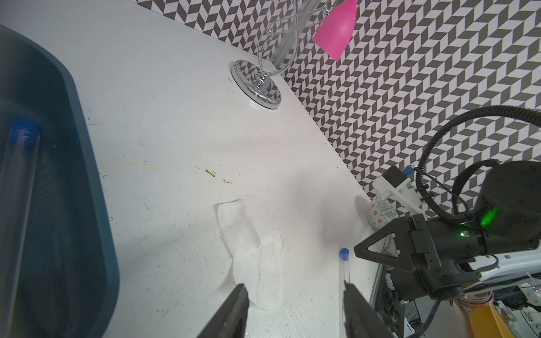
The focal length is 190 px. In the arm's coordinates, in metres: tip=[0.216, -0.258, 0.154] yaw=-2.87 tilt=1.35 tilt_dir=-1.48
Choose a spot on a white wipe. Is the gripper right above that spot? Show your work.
White wipe: at (258, 250)
Spot straight below the gripper: (191, 335)
Offset right in the image: about 0.057 m
Offset up in the image: about 0.092 m
Image right, in the arm's axes = (cos(yaw), sin(yaw)) = (cos(-2.87), sin(-2.87)) = (-0.963, -0.268)
Image up, in the arm's axes = (-sin(yaw), cos(yaw)) = (0.268, -0.963)
Move = offset right * image right + offset up * image up = 0.057 * (-0.963, -0.268) + 0.092 * (0.268, -0.963) = (-0.030, -0.104) m
New position = tip + move = (0.216, -0.258) + (-0.030, -0.104) = (0.186, -0.362) m
Distance to move = sqrt((-0.030)^2 + (-0.104)^2) = 0.108 m
Lined up (within 0.02 m)? 0.108 >= 0.02, so no
